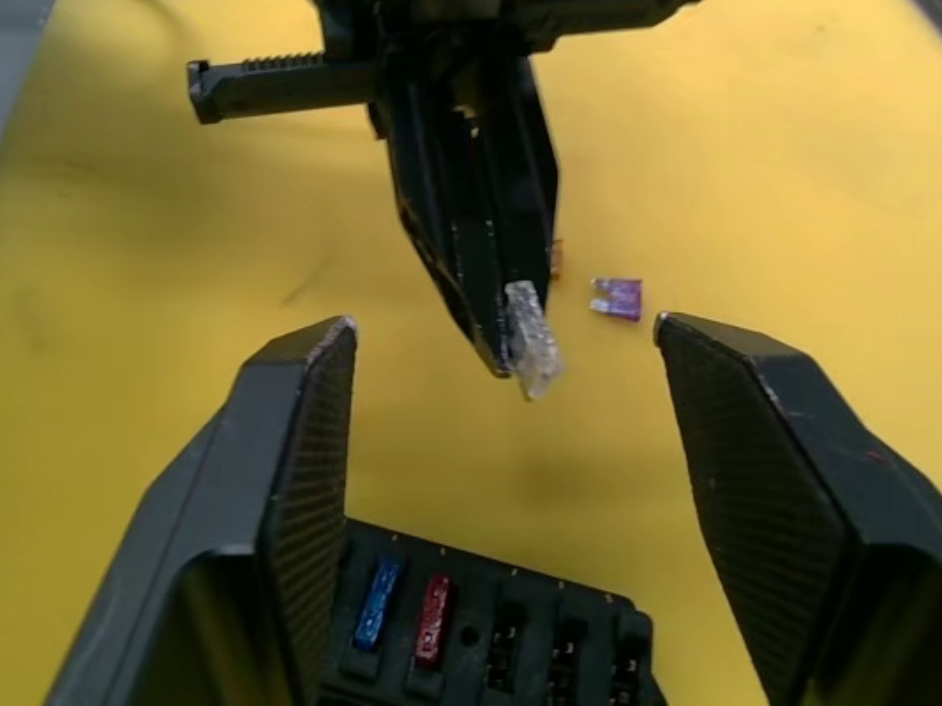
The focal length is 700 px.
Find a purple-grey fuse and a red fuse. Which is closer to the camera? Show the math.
Purple-grey fuse: at (620, 295), depth ≈ 26.2 cm
Red fuse: at (431, 616), depth ≈ 16.0 cm
Compare the depths: 16.0 < 26.2
Closer to the camera: red fuse
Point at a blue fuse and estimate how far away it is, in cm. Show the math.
Location: (378, 606)
Opposite edges: (361, 650), (391, 559)
Apparent size = √((391 - 361)² + (650 - 559)²) = 96 px
Actual size ≈ 2.1 cm
Depth = focal length · actual size / apparent size = 700 · 2.1 / 96 = 15.3 cm
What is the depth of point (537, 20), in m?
0.166
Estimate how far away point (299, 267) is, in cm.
24.8
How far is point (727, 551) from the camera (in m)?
0.079
